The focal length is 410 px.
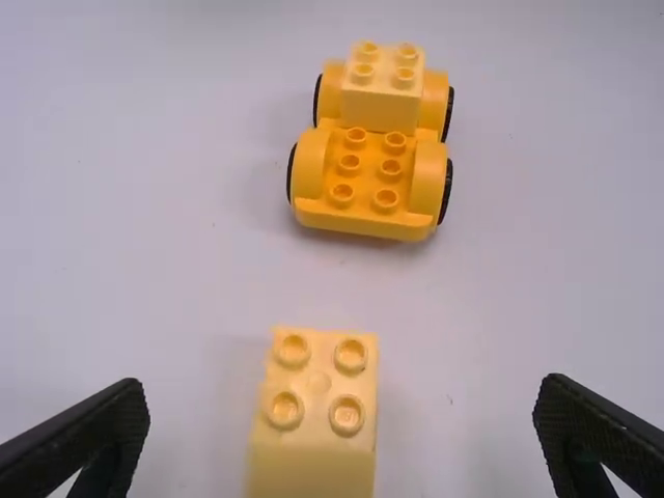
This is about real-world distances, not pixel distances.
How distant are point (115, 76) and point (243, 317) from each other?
17.5 cm

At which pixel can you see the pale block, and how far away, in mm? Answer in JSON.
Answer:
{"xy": [317, 415], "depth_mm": 101}

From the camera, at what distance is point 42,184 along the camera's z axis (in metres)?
0.179

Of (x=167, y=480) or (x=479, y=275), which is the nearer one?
(x=167, y=480)

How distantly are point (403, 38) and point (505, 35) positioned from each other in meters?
0.066

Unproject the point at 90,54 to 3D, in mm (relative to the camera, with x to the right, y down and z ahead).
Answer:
(-149, -119, 240)

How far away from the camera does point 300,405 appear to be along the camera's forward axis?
0.328ft

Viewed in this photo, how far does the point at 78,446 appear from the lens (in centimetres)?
7.1

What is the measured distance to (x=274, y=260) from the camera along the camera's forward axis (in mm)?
157

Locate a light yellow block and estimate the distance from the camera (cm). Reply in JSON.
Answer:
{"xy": [384, 88], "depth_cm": 15.7}

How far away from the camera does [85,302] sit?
146 mm

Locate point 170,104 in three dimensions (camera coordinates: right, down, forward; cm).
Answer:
(-9.0, -7.9, 21.2)

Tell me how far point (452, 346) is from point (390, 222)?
0.156ft

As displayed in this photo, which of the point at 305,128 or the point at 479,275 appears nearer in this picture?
the point at 479,275

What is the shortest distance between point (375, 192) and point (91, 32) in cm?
23.2

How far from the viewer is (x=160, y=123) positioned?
203 millimetres

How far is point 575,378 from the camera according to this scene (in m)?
0.133

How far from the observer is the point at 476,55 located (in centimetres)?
24.2

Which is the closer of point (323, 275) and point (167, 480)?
point (167, 480)
